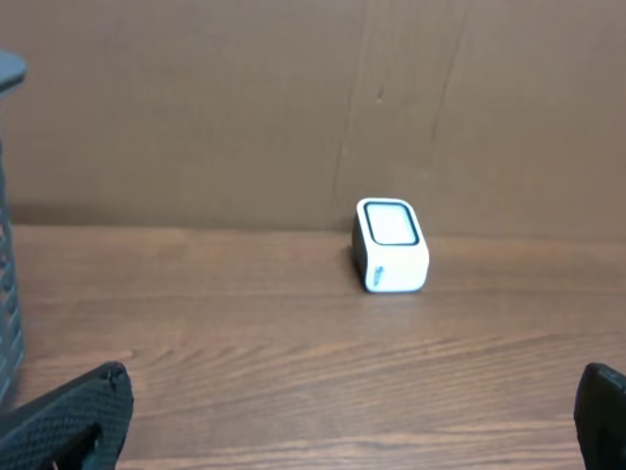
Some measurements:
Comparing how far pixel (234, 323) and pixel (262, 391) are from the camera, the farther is pixel (234, 323).
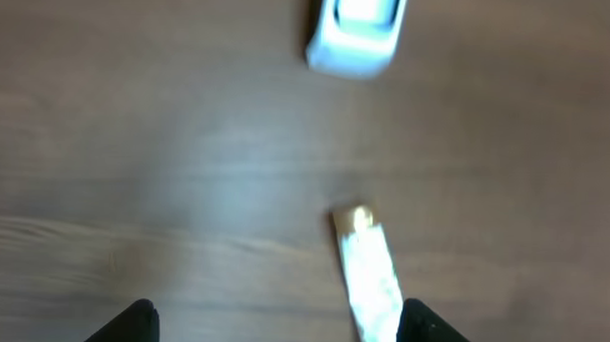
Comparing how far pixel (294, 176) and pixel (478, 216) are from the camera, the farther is pixel (478, 216).
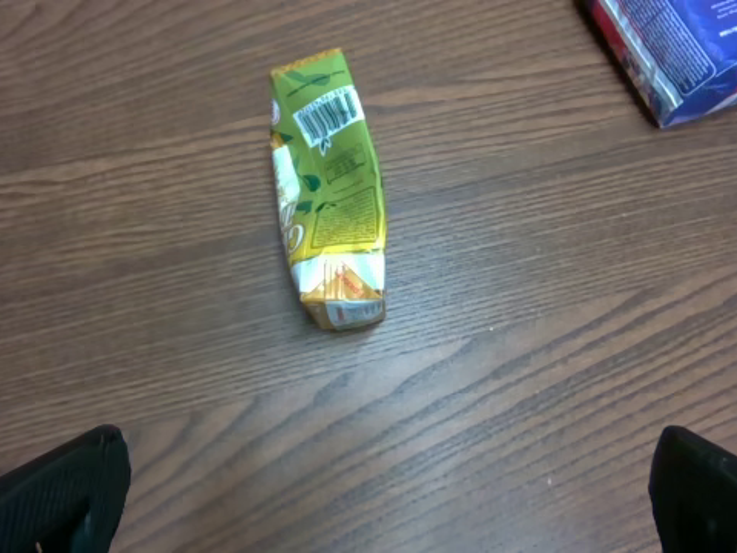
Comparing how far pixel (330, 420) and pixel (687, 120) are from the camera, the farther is pixel (687, 120).
